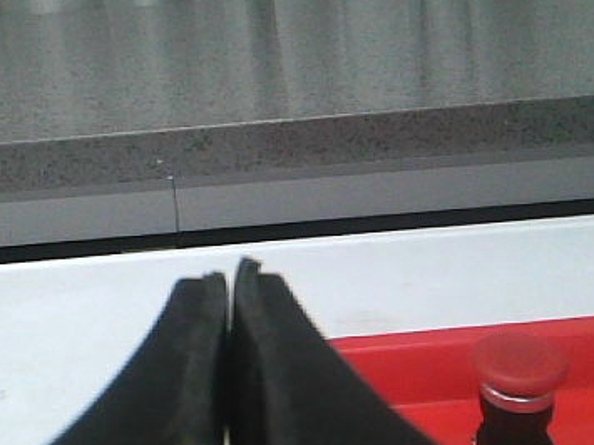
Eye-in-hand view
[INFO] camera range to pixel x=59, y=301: 57 cm
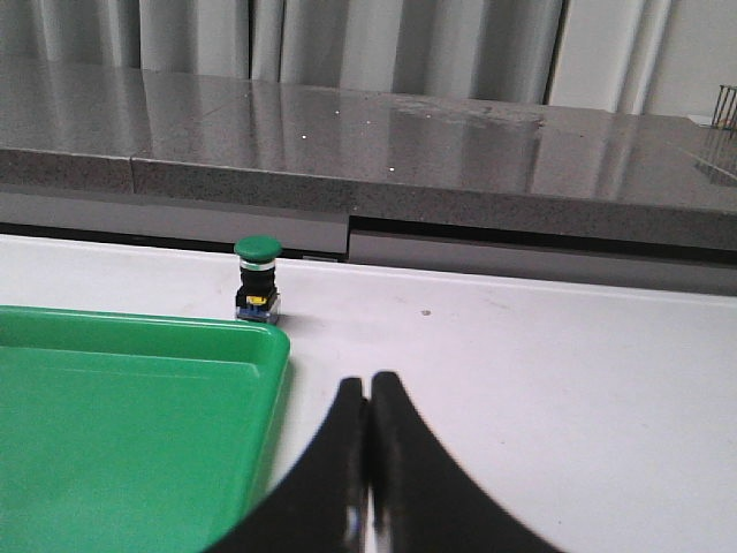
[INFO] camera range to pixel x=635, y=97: 114 cm
